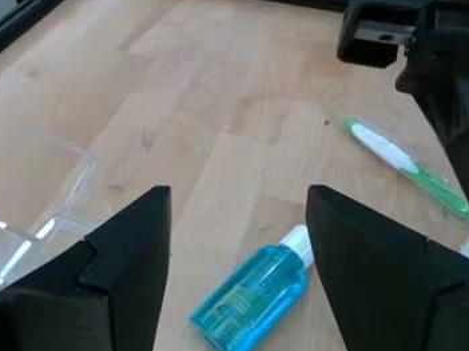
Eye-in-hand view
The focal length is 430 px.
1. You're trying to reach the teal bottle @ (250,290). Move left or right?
Right
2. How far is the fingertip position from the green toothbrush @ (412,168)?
Approx. 25.3 centimetres
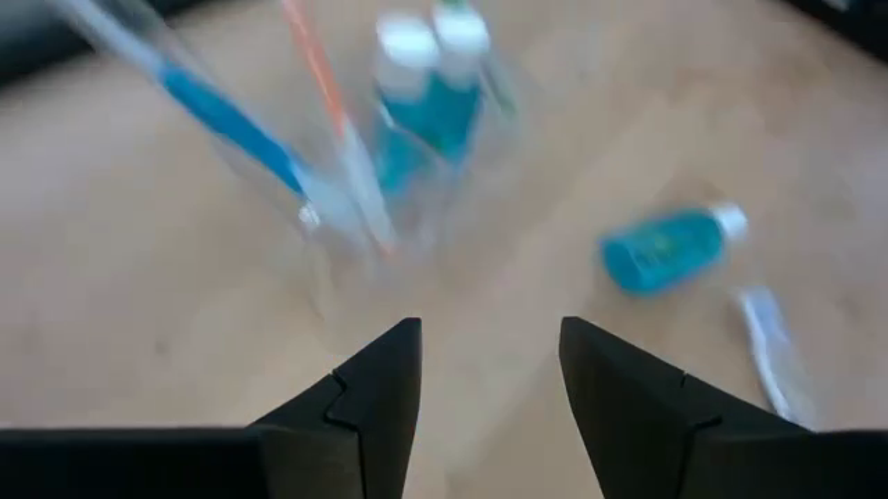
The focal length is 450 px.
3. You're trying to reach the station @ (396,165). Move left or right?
Left
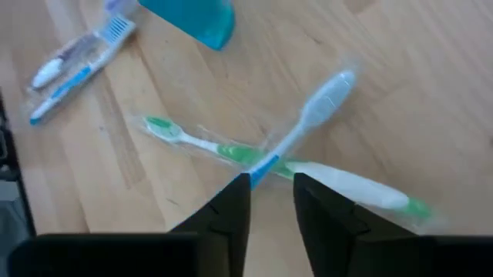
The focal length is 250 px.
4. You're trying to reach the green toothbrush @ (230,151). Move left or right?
Left
